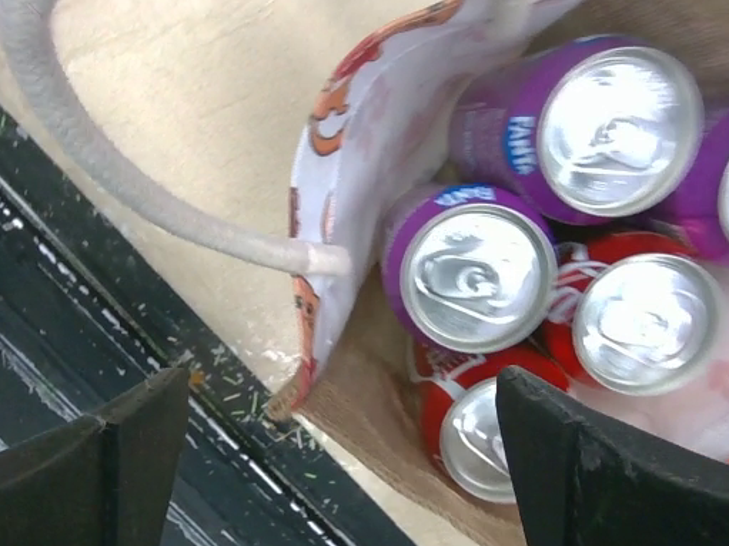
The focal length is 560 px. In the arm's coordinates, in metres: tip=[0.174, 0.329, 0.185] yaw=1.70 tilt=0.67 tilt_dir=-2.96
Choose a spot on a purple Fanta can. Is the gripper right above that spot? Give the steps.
Purple Fanta can: at (588, 126)
Going straight down, the gripper lands at: (350, 314)
Offset right in the picture ~ 0.080 m
Offset up in the picture ~ 0.070 m
Picture right, in the arm's axes = (cos(yaw), sin(yaw)) = (cos(1.70), sin(1.70)) = (-0.129, 0.992)
Picture up, in the arm's axes = (-sin(yaw), cos(yaw)) = (-0.992, -0.129)
Move = offset right * picture right + offset up * picture up = 0.080 * (-0.129, 0.992) + 0.070 * (-0.992, -0.129) = (-0.080, 0.070) m
Target = tip + move = (0.174, 0.329) + (-0.080, 0.070) = (0.094, 0.399) m
Distance to move = sqrt((-0.080)**2 + 0.070**2) = 0.106 m
Lined up (within 0.02 m)? 0.106 >= 0.02, so no
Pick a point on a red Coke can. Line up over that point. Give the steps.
Red Coke can: at (629, 328)
Going straight down, the gripper lands at: (350, 314)
Offset right in the picture ~ 0.103 m
Offset up in the picture ~ 0.001 m
Picture right, in the arm's axes = (cos(yaw), sin(yaw)) = (cos(1.70), sin(1.70)) = (-0.129, 0.992)
Picture up, in the arm's axes = (-sin(yaw), cos(yaw)) = (-0.992, -0.129)
Move = offset right * picture right + offset up * picture up = 0.103 * (-0.129, 0.992) + 0.001 * (-0.992, -0.129) = (-0.014, 0.102) m
Target = tip + move = (0.174, 0.329) + (-0.014, 0.102) = (0.160, 0.431) m
Distance to move = sqrt((-0.014)**2 + 0.102**2) = 0.103 m
Lined up already (within 0.02 m)? 0.103 >= 0.02, so no
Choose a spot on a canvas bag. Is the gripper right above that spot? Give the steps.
Canvas bag: at (373, 138)
Going straight down, the gripper lands at: (350, 314)
Offset right in the picture ~ 0.009 m
Offset up in the picture ~ 0.069 m
Picture right, in the arm's axes = (cos(yaw), sin(yaw)) = (cos(1.70), sin(1.70)) = (-0.129, 0.992)
Picture up, in the arm's axes = (-sin(yaw), cos(yaw)) = (-0.992, -0.129)
Move = offset right * picture right + offset up * picture up = 0.009 * (-0.129, 0.992) + 0.069 * (-0.992, -0.129) = (-0.070, 0.000) m
Target = tip + move = (0.174, 0.329) + (-0.070, 0.000) = (0.104, 0.329) m
Distance to move = sqrt((-0.070)**2 + 0.000**2) = 0.070 m
Lined up (within 0.02 m)? 0.070 >= 0.02, so no
